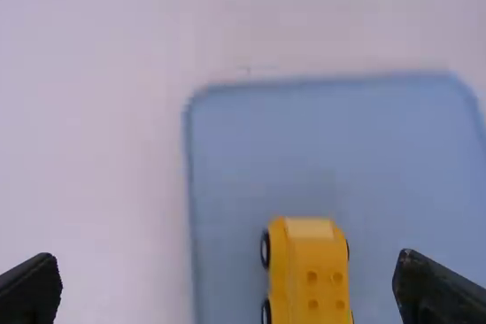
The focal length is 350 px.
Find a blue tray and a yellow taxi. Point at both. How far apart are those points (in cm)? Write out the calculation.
Blue tray: pixel (240, 167), depth ≈ 28.0 cm
Yellow taxi: pixel (304, 286), depth ≈ 19.4 cm
Gap in the image plane ≈ 6.9 cm
Depth gap = 28.0 − 19.4 = 8.6 cm
Total distance = √(gap in the image plane² + depth gap²) = √(6.9² + 8.6²) = 11.0 cm
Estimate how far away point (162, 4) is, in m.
0.320
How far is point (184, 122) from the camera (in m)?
0.288
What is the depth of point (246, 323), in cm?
25.0
